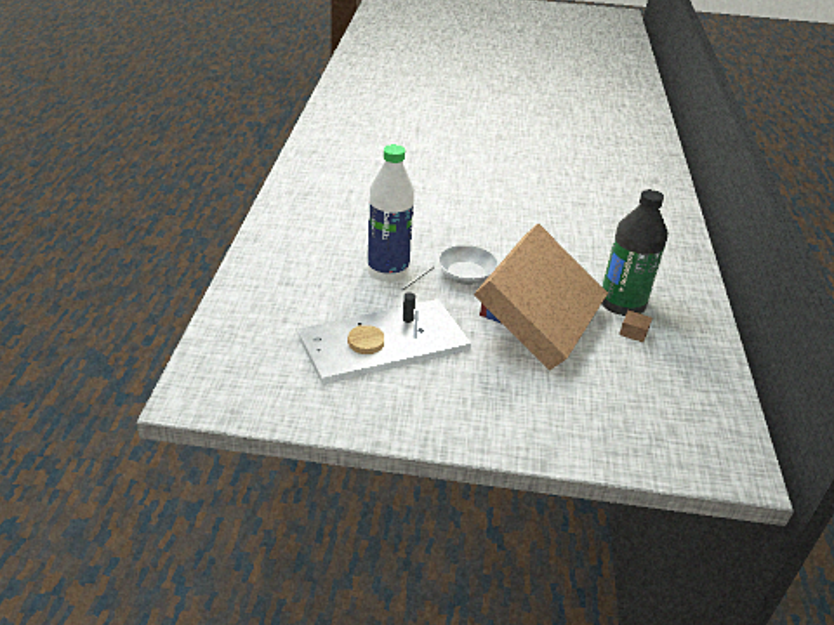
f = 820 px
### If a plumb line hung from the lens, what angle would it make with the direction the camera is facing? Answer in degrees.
~53 deg

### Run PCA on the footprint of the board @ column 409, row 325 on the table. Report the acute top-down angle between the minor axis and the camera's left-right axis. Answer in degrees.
~63 deg

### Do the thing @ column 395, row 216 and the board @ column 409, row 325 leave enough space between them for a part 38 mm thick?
yep

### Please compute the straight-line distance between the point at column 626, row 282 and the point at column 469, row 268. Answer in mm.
~235 mm

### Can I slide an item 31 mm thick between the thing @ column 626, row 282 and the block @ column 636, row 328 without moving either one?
nope

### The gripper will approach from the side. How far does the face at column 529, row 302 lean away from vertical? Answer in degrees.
~58 deg

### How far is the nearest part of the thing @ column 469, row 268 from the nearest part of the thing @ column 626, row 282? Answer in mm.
~155 mm

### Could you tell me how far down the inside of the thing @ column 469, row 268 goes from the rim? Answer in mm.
~21 mm

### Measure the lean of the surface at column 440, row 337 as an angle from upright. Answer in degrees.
~90 deg

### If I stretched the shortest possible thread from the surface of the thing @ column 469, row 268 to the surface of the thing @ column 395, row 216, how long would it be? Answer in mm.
~43 mm

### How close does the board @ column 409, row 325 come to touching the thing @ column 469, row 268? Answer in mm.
~51 mm

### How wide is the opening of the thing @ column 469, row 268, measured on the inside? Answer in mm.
~87 mm

